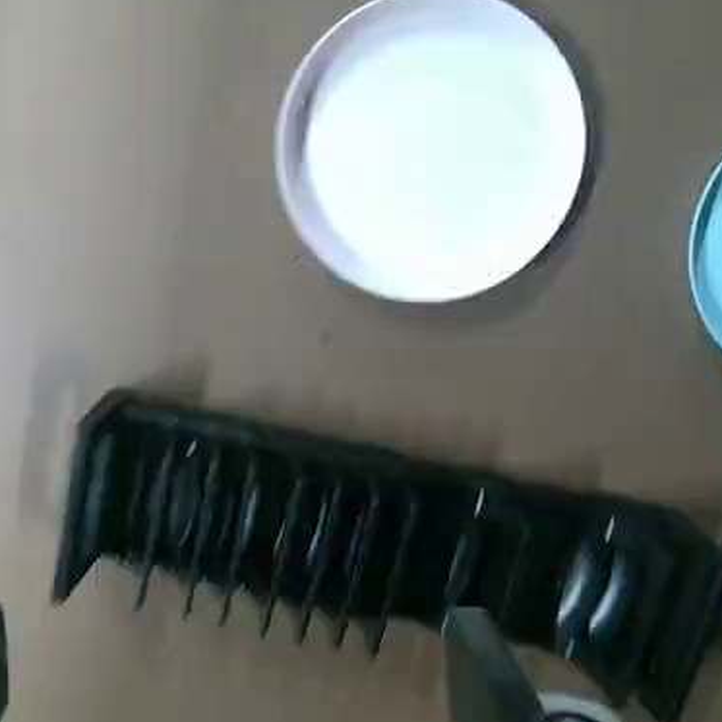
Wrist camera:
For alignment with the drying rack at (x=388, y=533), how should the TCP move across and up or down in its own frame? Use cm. Right: 8.1 centimetres; down: 9.9 centimetres
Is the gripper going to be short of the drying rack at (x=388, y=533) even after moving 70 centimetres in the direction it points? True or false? False
